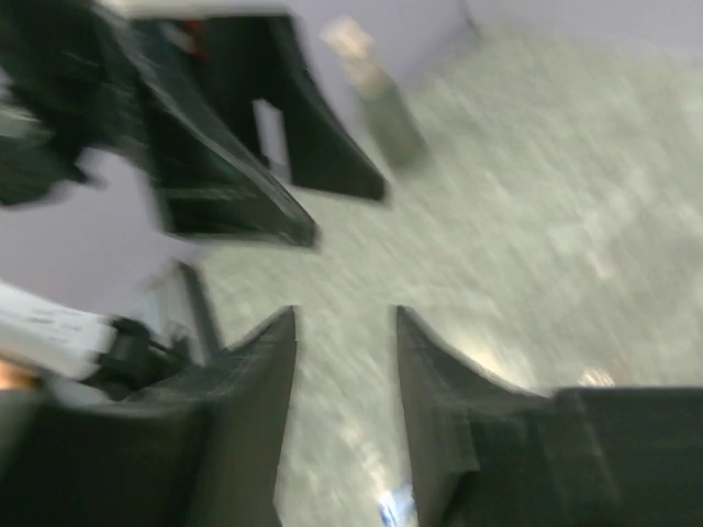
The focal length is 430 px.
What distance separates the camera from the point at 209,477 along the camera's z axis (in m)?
0.063

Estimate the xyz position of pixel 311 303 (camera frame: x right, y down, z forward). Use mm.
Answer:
(-65, 57, 580)

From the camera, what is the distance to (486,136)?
1.994 ft

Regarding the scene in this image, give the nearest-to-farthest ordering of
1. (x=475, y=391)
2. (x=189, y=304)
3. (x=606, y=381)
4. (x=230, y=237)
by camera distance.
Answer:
(x=475, y=391)
(x=230, y=237)
(x=606, y=381)
(x=189, y=304)

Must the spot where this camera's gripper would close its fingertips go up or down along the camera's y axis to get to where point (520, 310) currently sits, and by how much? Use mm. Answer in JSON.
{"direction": "down", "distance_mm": 31}

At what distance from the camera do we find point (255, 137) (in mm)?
257

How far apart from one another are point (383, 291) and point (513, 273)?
15.4 cm

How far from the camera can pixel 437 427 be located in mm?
61

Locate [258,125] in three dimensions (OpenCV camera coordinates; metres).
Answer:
(-0.060, -0.081, 0.257)

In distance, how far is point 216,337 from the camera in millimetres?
633

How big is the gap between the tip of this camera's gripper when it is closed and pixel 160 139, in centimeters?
12.1

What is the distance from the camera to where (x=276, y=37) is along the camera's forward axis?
23.5 centimetres

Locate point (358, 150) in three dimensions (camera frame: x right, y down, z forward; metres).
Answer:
(-0.001, -0.059, 0.232)

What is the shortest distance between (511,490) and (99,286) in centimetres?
88.5

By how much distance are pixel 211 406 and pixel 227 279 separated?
0.665 m

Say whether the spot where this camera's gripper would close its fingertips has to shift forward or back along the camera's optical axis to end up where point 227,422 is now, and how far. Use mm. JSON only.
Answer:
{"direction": "back", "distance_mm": 78}

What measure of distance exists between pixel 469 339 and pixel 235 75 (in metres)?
0.332

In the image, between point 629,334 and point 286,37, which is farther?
point 629,334

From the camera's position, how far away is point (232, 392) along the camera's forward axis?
0.076m

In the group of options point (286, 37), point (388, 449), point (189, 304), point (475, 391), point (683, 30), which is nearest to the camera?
point (475, 391)

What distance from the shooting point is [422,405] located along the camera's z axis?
7.7 centimetres

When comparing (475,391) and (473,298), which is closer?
(475,391)

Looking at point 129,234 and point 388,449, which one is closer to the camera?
point 388,449

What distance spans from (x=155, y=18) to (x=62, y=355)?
0.418 m

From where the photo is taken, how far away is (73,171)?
26.8 centimetres

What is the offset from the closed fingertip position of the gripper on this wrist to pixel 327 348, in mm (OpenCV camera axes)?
(-33, 88, 376)

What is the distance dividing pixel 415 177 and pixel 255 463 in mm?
572
